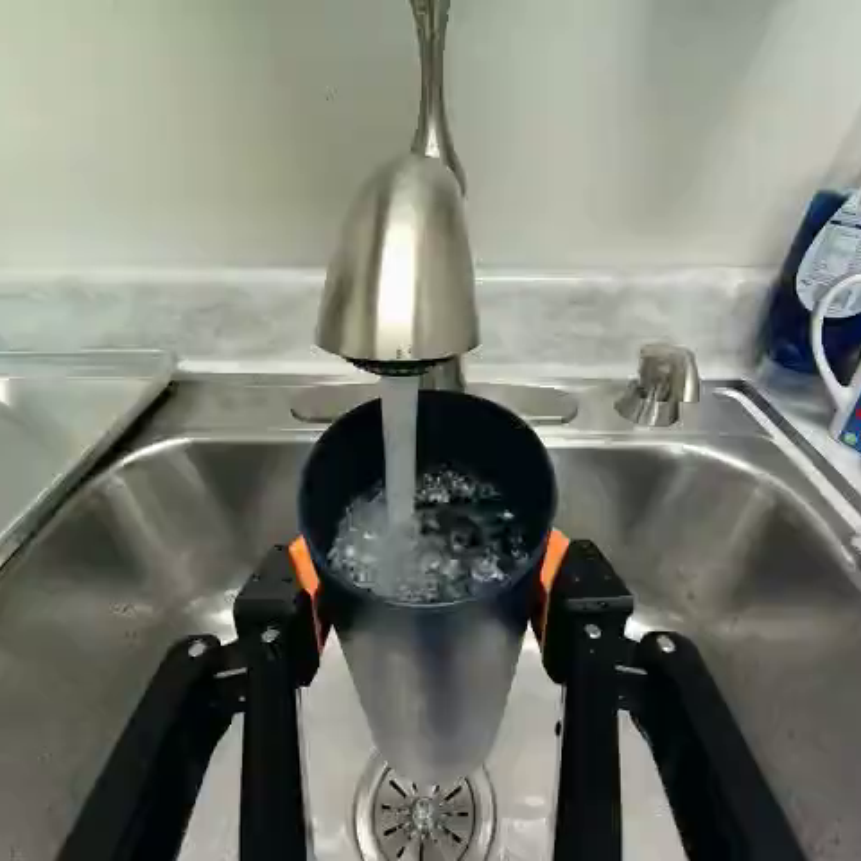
Please check if the faucet located at (668, 381)'s width goes beyond 3.8cm. Return a boolean.
Answer:
True
